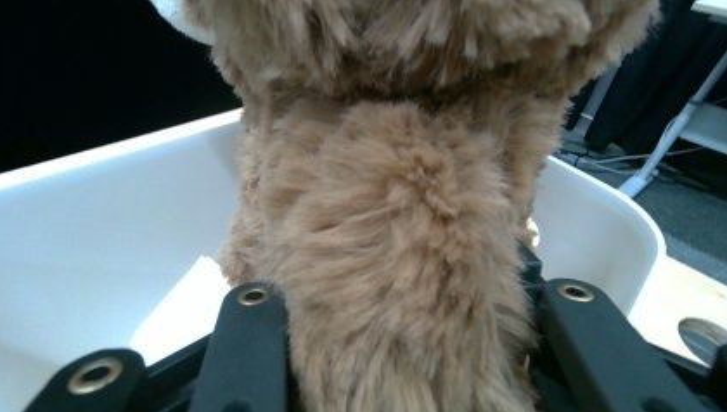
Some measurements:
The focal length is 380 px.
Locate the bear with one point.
[386, 187]
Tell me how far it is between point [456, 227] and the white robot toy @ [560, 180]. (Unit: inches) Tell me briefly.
I can't spot any white robot toy.
